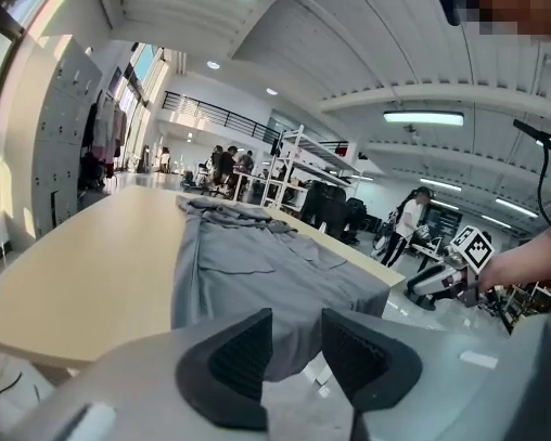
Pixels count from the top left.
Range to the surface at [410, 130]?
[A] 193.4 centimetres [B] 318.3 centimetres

A

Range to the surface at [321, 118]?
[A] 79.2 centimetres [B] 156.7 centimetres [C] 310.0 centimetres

C

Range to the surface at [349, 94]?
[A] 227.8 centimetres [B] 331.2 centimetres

A

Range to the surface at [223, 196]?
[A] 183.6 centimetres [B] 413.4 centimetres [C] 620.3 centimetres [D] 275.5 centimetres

B

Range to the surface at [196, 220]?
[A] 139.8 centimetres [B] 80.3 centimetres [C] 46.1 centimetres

C

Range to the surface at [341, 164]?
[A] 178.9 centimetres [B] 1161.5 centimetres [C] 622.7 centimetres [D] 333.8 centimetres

D

